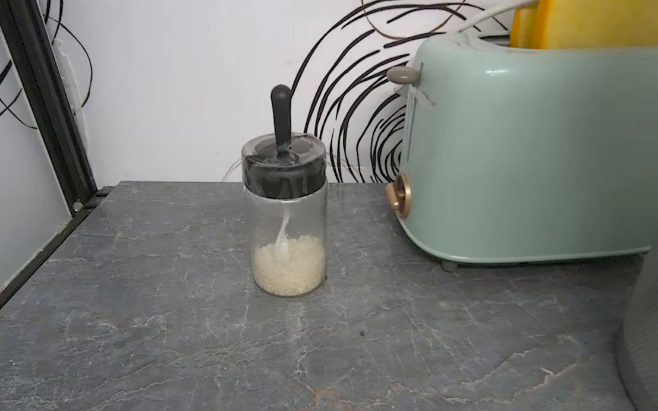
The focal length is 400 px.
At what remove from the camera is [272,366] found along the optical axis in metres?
0.26

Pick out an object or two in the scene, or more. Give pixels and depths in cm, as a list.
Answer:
- black stopper [285,182]: 27.4 cm
- mint-green toaster [544,148]: 28.9 cm

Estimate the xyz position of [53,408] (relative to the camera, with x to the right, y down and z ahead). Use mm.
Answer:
(-174, 120, 233)

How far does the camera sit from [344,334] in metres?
0.29

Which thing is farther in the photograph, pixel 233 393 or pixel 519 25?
pixel 519 25

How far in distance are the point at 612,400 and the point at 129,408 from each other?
0.984 ft

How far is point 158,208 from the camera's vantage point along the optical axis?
43.9cm

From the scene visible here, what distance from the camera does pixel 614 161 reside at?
296 mm

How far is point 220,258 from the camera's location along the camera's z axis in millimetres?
362

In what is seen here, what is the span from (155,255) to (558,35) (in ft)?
1.21

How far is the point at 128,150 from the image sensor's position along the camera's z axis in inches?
20.10

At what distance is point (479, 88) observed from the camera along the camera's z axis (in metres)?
0.28

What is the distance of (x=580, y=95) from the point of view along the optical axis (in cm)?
27.5

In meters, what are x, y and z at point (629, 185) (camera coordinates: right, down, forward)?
(0.219, -0.013, 0.305)

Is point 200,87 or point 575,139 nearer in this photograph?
point 575,139

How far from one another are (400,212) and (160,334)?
0.751 feet

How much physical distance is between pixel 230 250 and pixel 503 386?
0.815ft

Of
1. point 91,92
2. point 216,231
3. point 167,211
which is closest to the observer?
point 216,231
